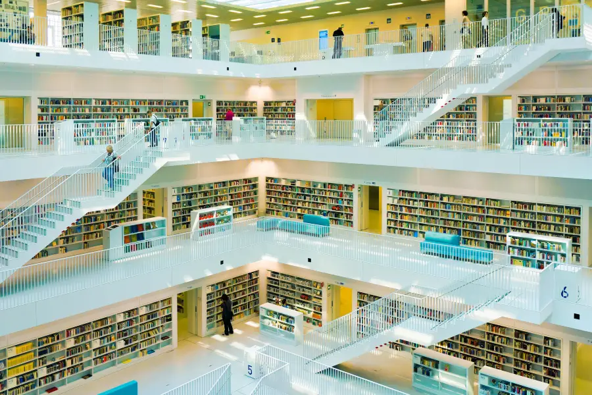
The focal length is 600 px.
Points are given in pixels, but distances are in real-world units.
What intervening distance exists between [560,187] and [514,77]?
122 inches

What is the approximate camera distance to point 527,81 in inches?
669

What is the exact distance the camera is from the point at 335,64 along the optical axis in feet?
63.0

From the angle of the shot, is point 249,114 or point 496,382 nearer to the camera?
point 496,382

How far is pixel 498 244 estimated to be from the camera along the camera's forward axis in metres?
16.9

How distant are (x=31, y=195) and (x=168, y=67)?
17.7 ft

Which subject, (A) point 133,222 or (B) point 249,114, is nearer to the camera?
(A) point 133,222

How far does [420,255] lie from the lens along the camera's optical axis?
15578 millimetres

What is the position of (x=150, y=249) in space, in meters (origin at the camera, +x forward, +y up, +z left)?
(15.80, -1.38, 3.83)

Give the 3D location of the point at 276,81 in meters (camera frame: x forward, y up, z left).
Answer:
(23.23, 4.49, 0.75)

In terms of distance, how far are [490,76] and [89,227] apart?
471 inches

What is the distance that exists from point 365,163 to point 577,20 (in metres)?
6.49

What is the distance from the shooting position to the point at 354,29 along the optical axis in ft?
76.0

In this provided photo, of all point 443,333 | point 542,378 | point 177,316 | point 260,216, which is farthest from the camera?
point 260,216

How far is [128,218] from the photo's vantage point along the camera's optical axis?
18.6 m

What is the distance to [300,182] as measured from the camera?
2162 centimetres

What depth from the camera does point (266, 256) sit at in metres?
18.1

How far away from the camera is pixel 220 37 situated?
20094 mm

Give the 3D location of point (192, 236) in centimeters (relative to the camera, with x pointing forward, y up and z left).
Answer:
(1675, -107, 289)

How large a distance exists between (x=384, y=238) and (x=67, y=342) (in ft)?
29.0

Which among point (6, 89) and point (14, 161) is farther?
point (6, 89)

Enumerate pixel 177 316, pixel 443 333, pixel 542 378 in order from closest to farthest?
pixel 443 333, pixel 542 378, pixel 177 316

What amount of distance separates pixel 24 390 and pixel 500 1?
53.4 ft
